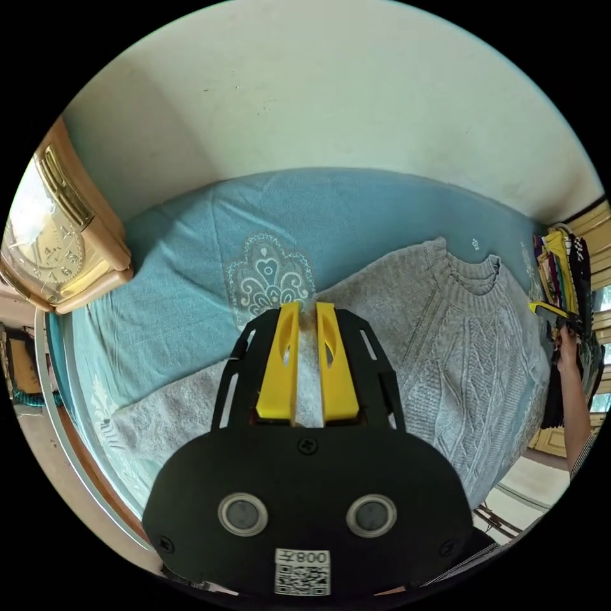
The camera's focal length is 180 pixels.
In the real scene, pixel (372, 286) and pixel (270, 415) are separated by 6.5 in, point to point.
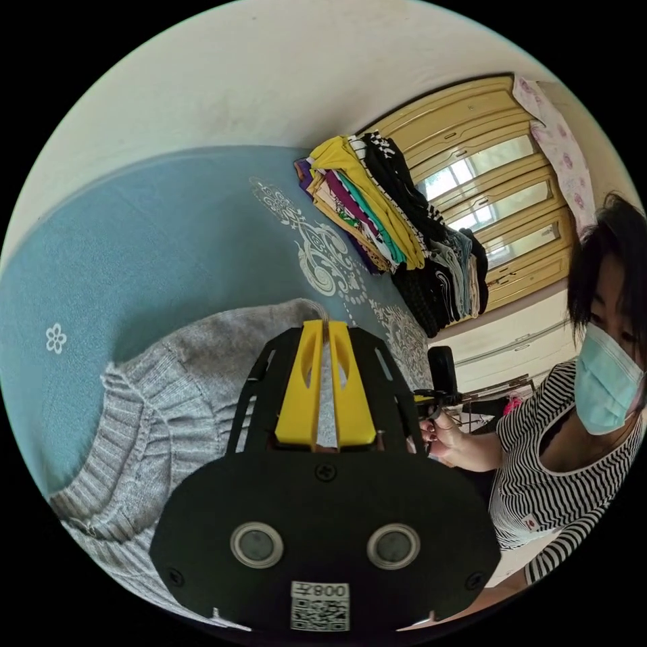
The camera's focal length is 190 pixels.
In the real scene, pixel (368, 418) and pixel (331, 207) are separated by 16.3 in, point to point.
